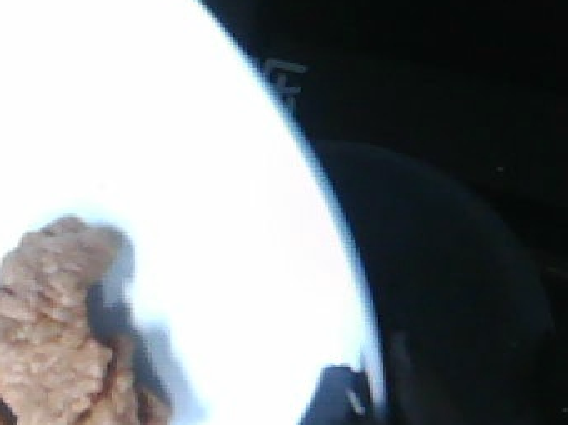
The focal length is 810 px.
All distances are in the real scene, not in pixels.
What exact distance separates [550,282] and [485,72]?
5.5 centimetres

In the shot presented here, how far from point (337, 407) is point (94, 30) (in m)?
0.070

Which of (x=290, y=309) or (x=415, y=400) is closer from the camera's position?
(x=415, y=400)

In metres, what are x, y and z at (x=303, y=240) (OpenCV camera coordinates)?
(0.003, 0.004, 0.122)

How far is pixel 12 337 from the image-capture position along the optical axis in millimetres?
159

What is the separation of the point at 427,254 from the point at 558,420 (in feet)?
0.156

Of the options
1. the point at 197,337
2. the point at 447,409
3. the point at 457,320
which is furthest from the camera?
the point at 457,320

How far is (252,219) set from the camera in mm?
130

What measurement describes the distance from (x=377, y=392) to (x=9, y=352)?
0.083 metres

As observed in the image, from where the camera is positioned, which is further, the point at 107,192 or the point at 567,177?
the point at 567,177

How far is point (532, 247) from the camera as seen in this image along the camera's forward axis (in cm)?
18.7

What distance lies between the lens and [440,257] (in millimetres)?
189

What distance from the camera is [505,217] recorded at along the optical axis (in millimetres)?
191

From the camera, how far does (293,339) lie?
0.128 m

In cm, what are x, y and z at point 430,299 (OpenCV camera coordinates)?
(3.4, 2.0, 18.7)

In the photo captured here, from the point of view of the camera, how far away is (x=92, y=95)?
0.464ft

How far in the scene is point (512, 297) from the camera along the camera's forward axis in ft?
0.605

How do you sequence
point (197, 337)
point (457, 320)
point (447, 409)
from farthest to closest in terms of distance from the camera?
point (457, 320) > point (197, 337) > point (447, 409)

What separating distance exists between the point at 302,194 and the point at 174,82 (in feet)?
0.102

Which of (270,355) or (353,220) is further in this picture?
(353,220)

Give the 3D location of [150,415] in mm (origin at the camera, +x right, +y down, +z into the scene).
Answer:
(-24, 37, 154)

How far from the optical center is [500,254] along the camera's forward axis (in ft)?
0.614
